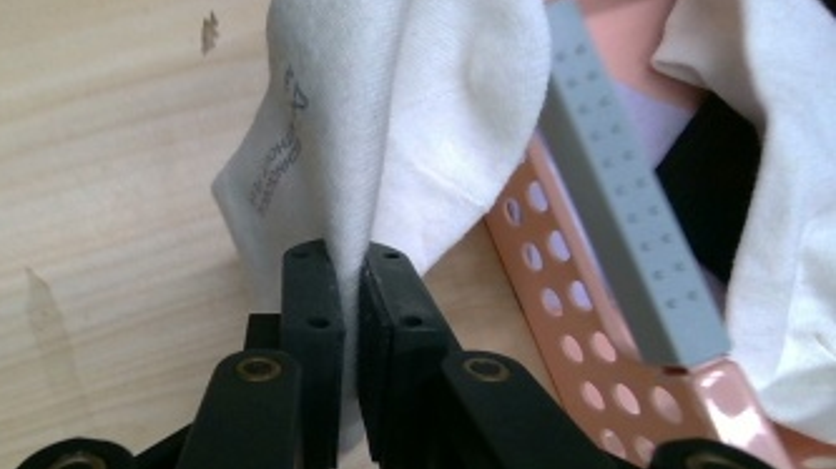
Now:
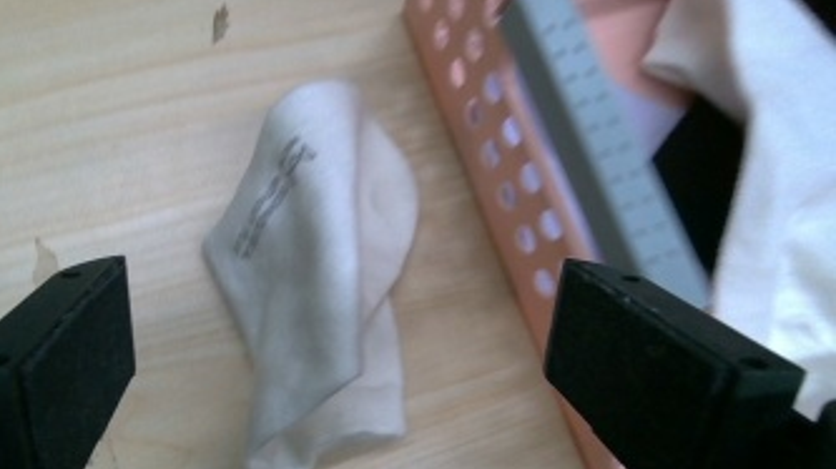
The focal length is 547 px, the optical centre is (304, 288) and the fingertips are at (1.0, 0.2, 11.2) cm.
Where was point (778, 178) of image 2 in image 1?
[794, 188]
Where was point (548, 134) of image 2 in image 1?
[566, 185]
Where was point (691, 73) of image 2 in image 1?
[703, 73]
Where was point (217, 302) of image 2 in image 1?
[218, 328]
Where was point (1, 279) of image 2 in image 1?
out of view
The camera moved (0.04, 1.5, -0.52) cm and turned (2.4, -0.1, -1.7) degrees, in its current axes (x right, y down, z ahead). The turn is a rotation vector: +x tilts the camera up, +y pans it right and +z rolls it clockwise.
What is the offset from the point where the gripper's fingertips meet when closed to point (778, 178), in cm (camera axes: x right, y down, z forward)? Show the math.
Same point in image 1: (794, 188)
Lens distortion: small
Corrected for the turn = (794, 188) rotated by (-2.4, 0.1, 1.7) degrees = (795, 226)
Disparity in y = 226 - 178 = 48 px
Pixels from centre = 226 - 288 = -62 px
Depth = (focal length * move down - pixels from centre * move ahead) / disparity = (547 * 1.5 - (-62) * (-0.52)) / 48 = (820.5 - 32.24) / 48 = 788.26 / 48 = 16.4 cm
Right of the camera ≈ 14.4 cm
Down from the camera ≈ -3.4 cm
From the fingertips = (right, down, depth) - fingertips = (14.4, -3.4, 16.4) - (1.0, 0.2, 11.2) = (13.4, -3.6, 5.2) cm
If I closed now, would that point be between the fingertips? no
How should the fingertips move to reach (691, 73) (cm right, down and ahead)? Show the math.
Same point in image 1: (703, 73)
Lens distortion: small
Corrected for the turn = (703, 73) rotated by (-2.4, 0.1, 1.7) degrees = (704, 110)
Disparity in y = 110 - 73 = 37 px
Pixels from centre = 110 - 288 = -178 px
Depth = (focal length * move down - pixels from centre * move ahead) / disparity = (547 * 1.5 - (-178) * (-0.52)) / 37 = (820.5 - 92.56) / 37 = 727.94 / 37 = 19.7 cm
Right of the camera ≈ 14.2 cm
Down from the camera ≈ -7.8 cm
From the fingertips = (right, down, depth) - fingertips = (14.2, -7.8, 19.7) - (1.0, 0.2, 11.2) = (13.2, -8.0, 8.5) cm
If I closed now, would that point be between the fingertips? no
